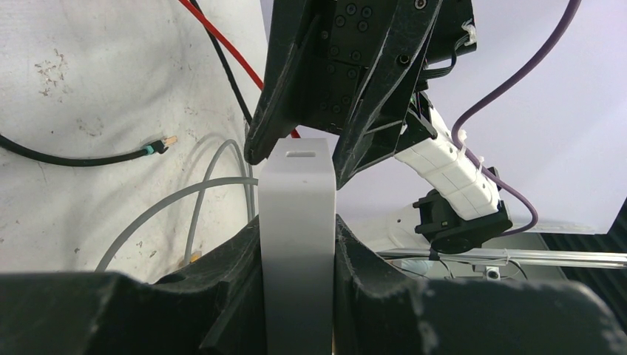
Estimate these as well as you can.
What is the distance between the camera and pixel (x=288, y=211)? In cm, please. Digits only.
9.2
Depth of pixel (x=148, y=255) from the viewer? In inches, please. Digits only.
13.4
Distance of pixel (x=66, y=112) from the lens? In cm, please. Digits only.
24.9
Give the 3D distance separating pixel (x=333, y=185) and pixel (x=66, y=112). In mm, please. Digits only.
260
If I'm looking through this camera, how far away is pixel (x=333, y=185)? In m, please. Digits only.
0.091
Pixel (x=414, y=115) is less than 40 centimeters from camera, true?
Yes.
